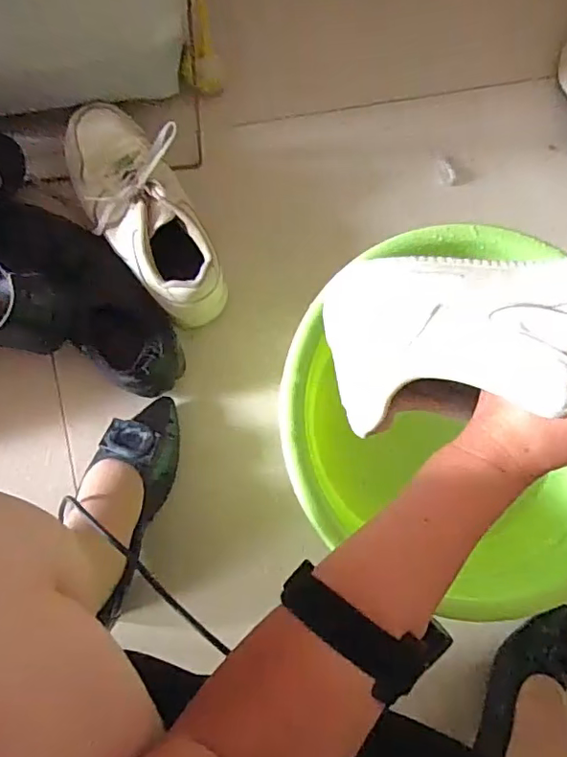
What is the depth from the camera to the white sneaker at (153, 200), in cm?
58.7
